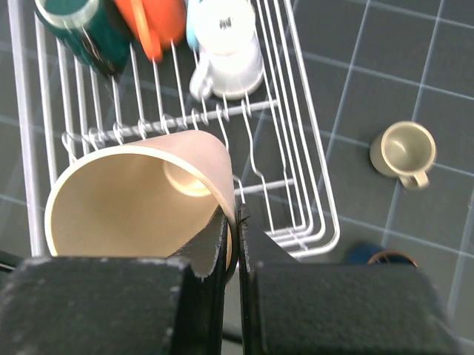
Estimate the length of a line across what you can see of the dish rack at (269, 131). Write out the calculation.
True size ≈ 43.1 cm
Opposite edges: (21, 129), (318, 129)
Apparent size = 318 - 21 = 297 px
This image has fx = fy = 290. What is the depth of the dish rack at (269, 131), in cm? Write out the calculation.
Distance from the camera = focal length · true size / apparent size = 290 · 43.1 / 297 = 42.1 cm
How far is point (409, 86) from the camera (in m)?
0.41
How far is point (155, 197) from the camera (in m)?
0.20
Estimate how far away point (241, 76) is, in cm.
35.8
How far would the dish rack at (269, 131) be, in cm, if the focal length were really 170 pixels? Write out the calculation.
Distance from the camera = focal length · true size / apparent size = 170 · 43.1 / 297 = 24.7 cm
